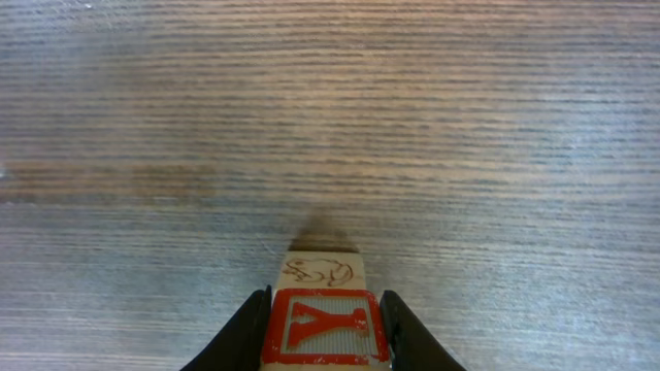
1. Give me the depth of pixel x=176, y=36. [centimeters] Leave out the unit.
11.5
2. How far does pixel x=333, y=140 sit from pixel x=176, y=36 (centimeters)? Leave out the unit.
6.5
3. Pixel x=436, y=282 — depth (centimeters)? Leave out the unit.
13.7
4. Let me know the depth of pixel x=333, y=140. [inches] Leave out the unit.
4.8
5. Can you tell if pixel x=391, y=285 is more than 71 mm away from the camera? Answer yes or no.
Yes
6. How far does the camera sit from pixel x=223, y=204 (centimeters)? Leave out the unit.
13.1
